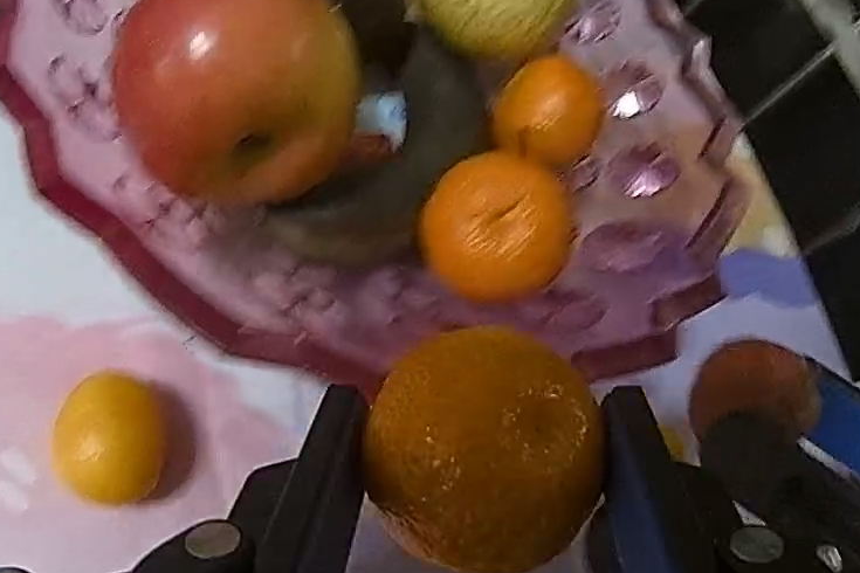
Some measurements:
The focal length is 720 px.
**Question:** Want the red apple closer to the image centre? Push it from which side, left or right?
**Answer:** Left

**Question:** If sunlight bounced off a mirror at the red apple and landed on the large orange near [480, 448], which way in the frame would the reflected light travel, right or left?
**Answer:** Right

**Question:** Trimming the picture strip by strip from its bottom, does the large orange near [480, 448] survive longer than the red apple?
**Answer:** No

